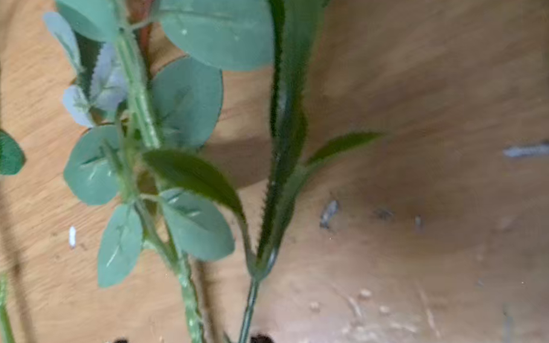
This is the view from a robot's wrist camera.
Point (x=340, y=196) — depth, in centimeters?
Point (x=340, y=196) sits about 12.9 cm away.
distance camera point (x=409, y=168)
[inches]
Point (x=409, y=168) sits about 4.8 in away.
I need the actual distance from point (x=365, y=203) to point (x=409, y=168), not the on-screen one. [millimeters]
That's roughly 15 mm.
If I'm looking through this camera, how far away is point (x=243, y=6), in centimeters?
It's roughly 10.2 cm from the lens.
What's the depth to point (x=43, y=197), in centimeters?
Somewhere near 16.7 cm.
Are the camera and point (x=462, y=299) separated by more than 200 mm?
No.
